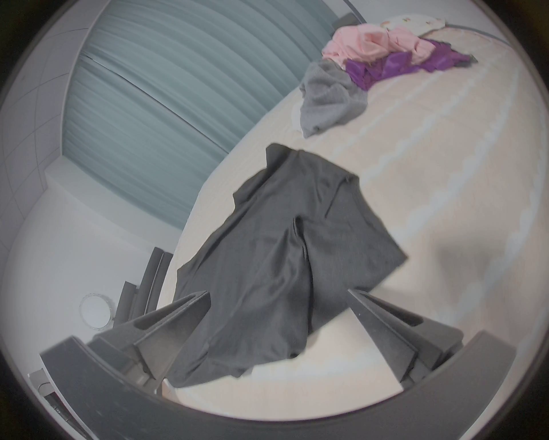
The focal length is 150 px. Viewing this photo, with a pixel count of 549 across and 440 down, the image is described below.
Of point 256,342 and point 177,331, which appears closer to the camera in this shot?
point 177,331

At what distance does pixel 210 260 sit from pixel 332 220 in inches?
11.67

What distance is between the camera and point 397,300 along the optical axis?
0.266 ft

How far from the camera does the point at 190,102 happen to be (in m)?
1.044

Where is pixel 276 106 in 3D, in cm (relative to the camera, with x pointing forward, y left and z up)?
(85.3, -1.2, 75.4)

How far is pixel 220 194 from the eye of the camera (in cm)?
59.8

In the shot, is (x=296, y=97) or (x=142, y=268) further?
(x=142, y=268)

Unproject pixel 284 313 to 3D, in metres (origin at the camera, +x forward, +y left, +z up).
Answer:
(0.141, -0.009, -0.099)

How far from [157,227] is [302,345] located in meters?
2.726

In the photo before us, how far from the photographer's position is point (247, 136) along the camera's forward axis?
978 millimetres

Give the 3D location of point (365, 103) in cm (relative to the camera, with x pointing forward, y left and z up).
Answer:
(20.7, -17.0, 21.7)

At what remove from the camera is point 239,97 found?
1.085 meters

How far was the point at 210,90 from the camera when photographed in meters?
0.996

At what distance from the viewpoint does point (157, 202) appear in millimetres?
1849

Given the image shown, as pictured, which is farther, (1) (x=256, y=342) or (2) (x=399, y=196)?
(1) (x=256, y=342)

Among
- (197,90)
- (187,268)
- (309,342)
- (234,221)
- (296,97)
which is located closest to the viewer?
(309,342)

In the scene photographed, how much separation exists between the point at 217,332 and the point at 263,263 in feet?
0.472

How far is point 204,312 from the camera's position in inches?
3.23

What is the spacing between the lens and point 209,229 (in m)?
0.463

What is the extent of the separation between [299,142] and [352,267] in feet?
0.957

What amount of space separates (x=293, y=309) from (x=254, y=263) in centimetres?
9.4

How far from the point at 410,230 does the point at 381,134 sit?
145 millimetres

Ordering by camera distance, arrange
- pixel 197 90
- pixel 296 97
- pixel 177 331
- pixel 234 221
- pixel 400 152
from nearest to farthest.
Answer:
pixel 177 331
pixel 400 152
pixel 234 221
pixel 296 97
pixel 197 90
